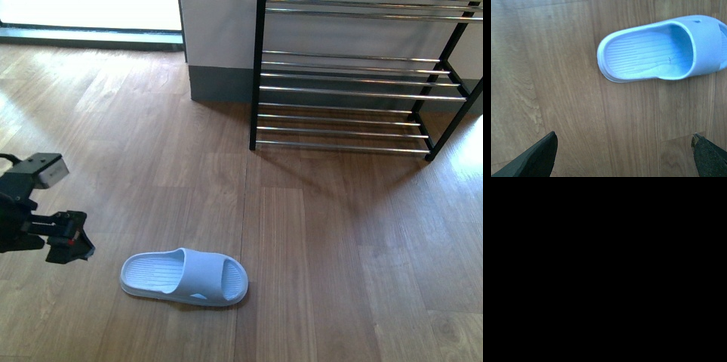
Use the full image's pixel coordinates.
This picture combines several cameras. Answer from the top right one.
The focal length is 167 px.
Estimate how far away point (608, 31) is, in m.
0.272
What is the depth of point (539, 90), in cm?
27.6
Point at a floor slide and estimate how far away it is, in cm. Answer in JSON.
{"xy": [667, 47], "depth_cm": 27.9}
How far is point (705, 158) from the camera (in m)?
0.087
